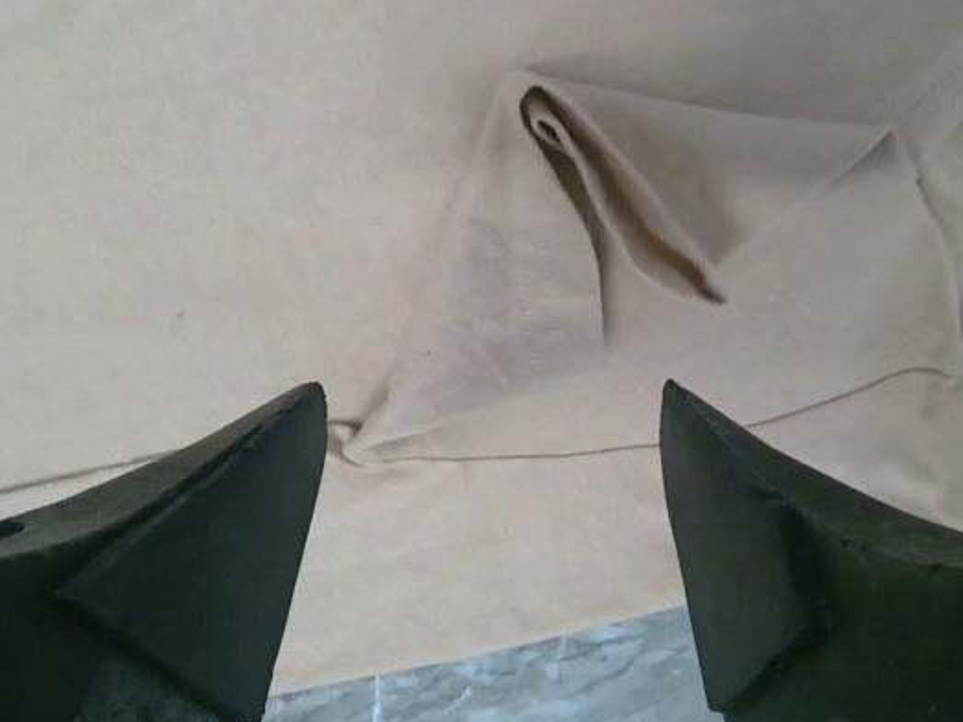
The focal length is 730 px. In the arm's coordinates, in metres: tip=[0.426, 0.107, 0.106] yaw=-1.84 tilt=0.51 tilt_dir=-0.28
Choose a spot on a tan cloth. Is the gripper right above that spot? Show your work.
Tan cloth: pixel (232, 131)
Where the gripper would land: (500, 273)
Offset right in the picture ≈ -0.078 m
Offset up in the picture ≈ 0.046 m
Picture right, in the arm's axes = (cos(yaw), sin(yaw)) = (cos(-1.84), sin(-1.84)) = (-0.266, -0.964)
Picture up, in the arm's axes = (-sin(yaw), cos(yaw)) = (0.964, -0.266)
Move = offset right × picture right + offset up × picture up = -0.078 × (-0.266, -0.964) + 0.046 × (0.964, -0.266) = (0.065, 0.063) m
Goal = tip + move = (0.426, 0.107) + (0.065, 0.063) = (0.491, 0.170) m
Length of the move = √(0.065² + 0.063²) = 0.091 m
Lined up (within 0.02 m)? 0.091 ≥ 0.02, so no
